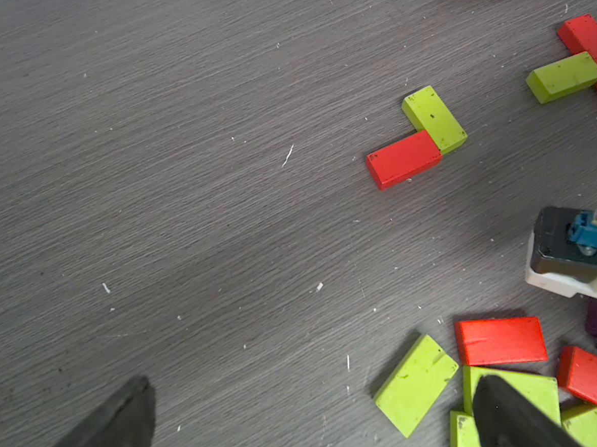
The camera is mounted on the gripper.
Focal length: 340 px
Along its longest axis, how long is the lime green block at (406, 398)?
5.8 centimetres.

Depth to the lime green block at (406, 398), please.
23.5 centimetres.

distance the lime green block at (406, 398) and the lime crossbar block at (538, 387)
9.1 centimetres.

